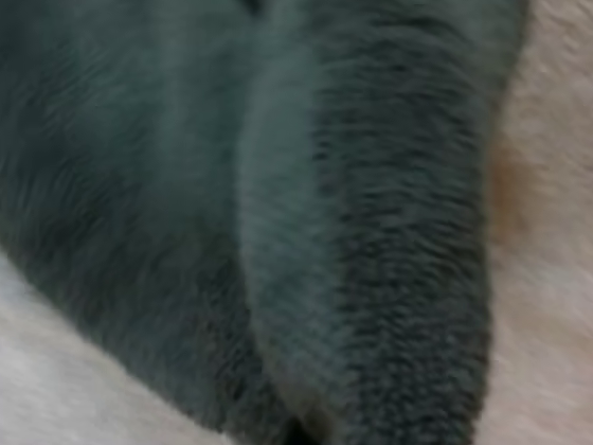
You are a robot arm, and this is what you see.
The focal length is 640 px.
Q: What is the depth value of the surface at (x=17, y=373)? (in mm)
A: 257
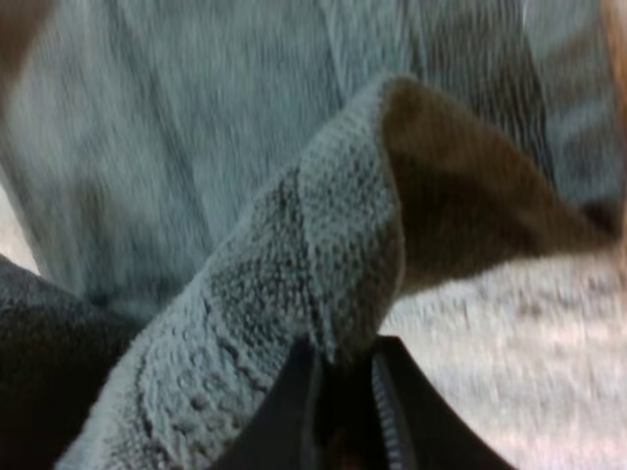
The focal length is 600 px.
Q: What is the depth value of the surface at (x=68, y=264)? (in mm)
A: 298
